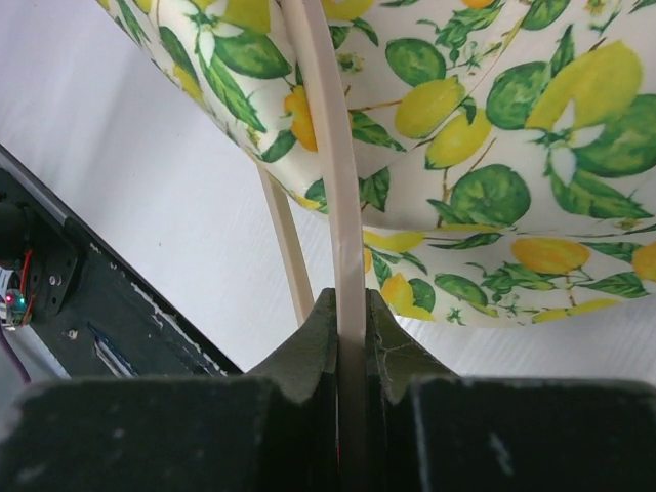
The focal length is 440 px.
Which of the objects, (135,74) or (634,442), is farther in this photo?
(135,74)

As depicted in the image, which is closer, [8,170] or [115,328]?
[115,328]

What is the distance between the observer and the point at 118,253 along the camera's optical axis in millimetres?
400

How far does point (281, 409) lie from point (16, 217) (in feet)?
1.64

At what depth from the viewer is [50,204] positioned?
0.45 metres

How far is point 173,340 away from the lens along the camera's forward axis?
0.35m

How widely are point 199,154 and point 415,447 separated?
1.120 feet

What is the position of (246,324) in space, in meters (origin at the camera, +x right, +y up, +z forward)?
(-0.056, -0.055, 0.313)

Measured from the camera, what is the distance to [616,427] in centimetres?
3.1

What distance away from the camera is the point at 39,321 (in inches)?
17.45

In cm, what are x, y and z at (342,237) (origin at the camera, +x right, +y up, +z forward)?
(0.4, 0.2, 10.7)

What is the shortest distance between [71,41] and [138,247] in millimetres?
234

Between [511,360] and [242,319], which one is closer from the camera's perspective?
[511,360]

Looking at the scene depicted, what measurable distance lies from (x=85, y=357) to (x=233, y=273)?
0.18 m

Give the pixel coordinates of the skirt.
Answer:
(561, 133)

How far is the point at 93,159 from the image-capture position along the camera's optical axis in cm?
42.0

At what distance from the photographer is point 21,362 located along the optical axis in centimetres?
46.1

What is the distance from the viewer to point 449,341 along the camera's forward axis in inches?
9.30

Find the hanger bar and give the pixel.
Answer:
[330,154]
